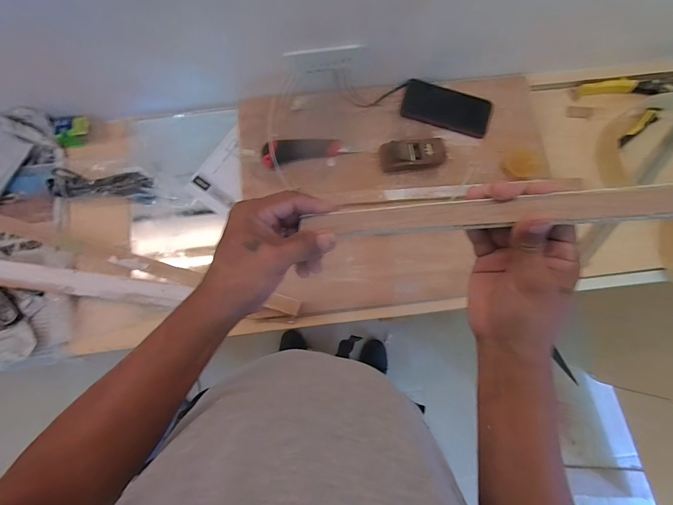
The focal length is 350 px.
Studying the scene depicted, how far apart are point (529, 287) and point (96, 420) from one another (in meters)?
0.355

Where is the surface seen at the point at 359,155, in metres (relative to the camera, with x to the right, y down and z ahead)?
(0.041, -0.170, 0.606)

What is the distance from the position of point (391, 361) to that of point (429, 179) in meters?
0.884

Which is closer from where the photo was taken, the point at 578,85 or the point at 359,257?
the point at 359,257

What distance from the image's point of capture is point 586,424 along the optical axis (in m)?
1.266

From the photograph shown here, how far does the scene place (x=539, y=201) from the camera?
0.267m

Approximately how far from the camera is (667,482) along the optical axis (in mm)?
1102

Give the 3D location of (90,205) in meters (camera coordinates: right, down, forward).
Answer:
(-0.415, -0.080, 0.585)

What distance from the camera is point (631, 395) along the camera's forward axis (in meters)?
1.180

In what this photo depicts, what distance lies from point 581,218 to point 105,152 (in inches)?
27.15

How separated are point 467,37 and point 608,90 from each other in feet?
0.970

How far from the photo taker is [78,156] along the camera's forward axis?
1.976ft

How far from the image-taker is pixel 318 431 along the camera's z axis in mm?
253

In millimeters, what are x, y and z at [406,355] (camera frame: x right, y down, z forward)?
(262, 386, 1298)

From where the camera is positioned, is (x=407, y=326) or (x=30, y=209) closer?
(x=30, y=209)

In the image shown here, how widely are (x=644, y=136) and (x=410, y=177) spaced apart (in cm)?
45.1

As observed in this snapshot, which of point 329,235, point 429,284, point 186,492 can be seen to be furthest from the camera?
point 429,284

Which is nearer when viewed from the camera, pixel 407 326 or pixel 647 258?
pixel 647 258

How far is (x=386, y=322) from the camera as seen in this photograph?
1317mm

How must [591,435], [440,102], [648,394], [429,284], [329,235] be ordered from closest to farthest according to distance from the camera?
[329,235]
[429,284]
[440,102]
[648,394]
[591,435]

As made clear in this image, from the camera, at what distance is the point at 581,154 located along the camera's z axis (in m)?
0.621

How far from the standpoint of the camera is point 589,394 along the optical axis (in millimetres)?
1269

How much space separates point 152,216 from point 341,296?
1.180 ft
